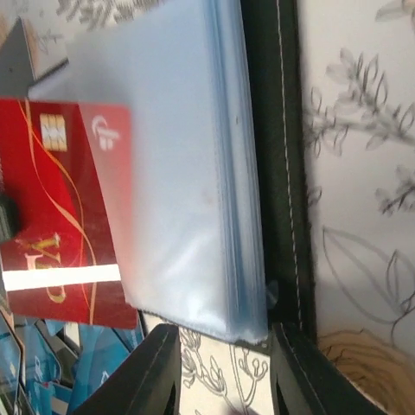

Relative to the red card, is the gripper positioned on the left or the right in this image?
right
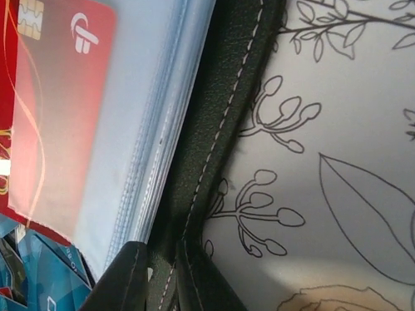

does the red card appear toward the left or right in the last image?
left
